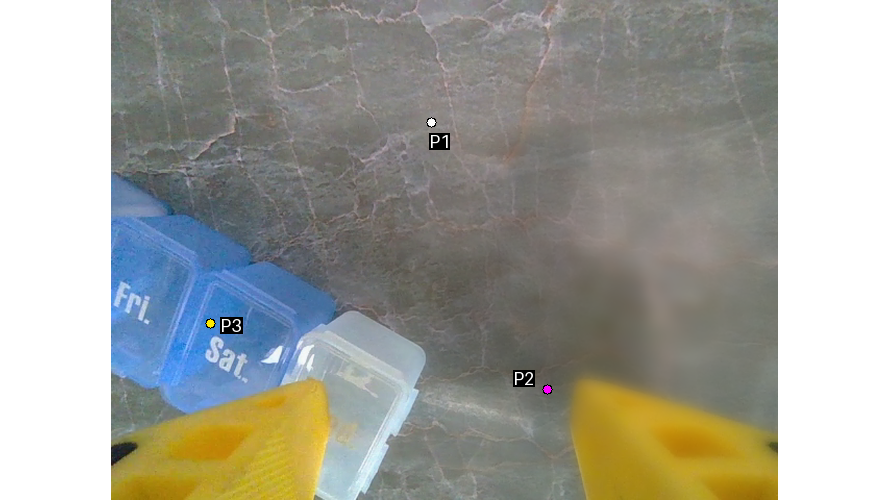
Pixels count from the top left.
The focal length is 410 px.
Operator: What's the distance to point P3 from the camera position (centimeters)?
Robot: 9.7 cm
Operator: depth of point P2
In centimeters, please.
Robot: 10.8 cm
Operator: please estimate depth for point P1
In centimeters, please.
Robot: 10.4 cm
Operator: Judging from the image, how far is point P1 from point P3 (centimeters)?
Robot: 7.3 cm
